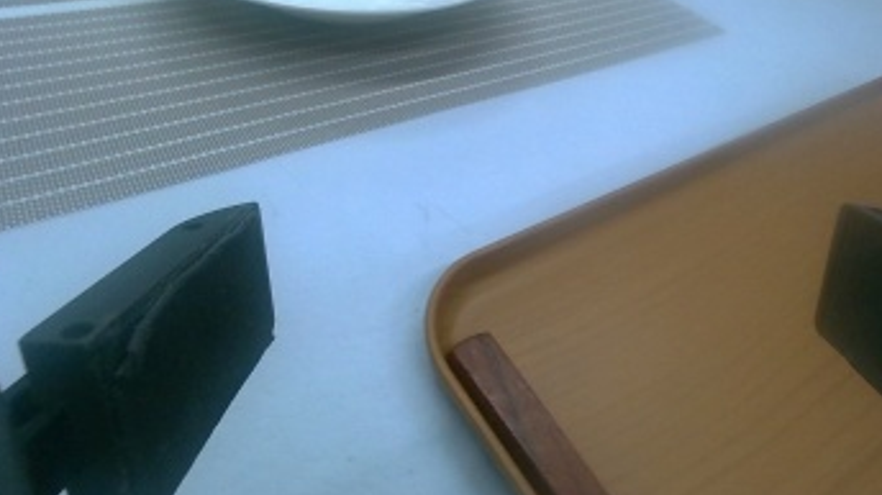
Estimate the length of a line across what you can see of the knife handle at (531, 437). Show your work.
Real size ≈ 1.6 cm
Edges: (511, 452), (555, 421)
Size in pixels = √((555 - 511)² + (452 - 421)²) = 54 px
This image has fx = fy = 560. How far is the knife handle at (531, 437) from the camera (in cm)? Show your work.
Depth = focal length · real size / size in pixels = 560 · 1.6 / 54 = 16.6 cm
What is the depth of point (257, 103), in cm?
25.7
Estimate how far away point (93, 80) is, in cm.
25.0
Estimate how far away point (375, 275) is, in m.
0.199
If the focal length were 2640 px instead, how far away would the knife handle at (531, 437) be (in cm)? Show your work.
Depth = focal length · real size / size in pixels = 2640 · 1.6 / 54 = 78.2 cm
